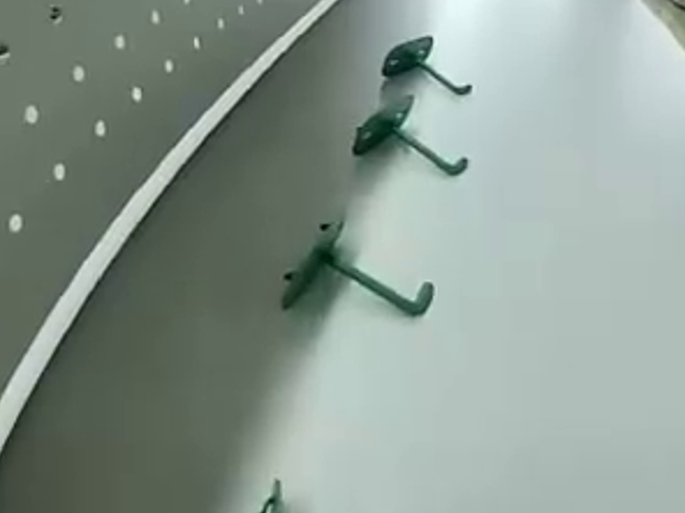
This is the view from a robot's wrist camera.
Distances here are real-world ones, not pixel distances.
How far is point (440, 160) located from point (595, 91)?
I'd say 0.168 m.
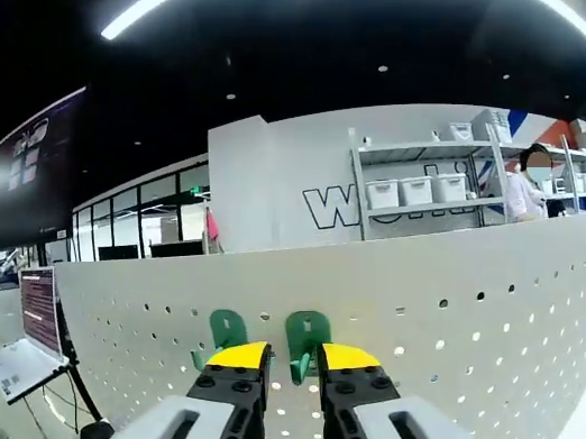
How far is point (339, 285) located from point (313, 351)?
I'd say 0.042 m.
